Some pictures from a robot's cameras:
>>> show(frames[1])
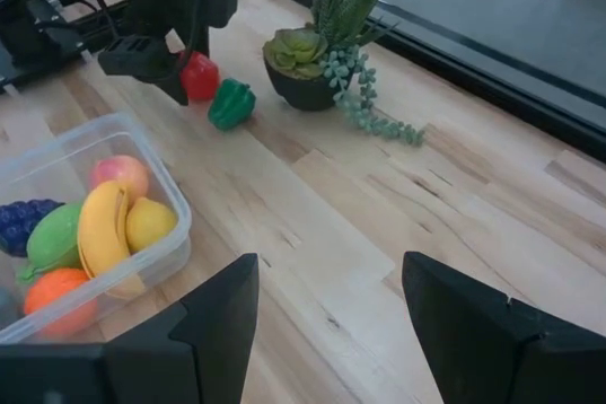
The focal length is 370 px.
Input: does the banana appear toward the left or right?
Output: left
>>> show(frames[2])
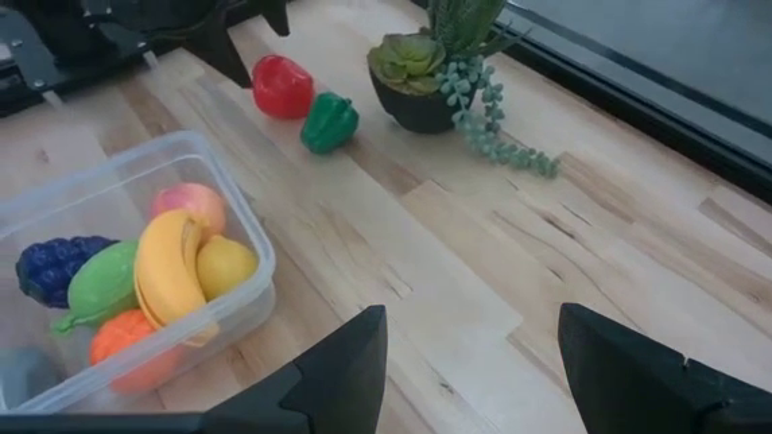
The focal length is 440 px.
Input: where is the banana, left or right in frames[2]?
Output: left
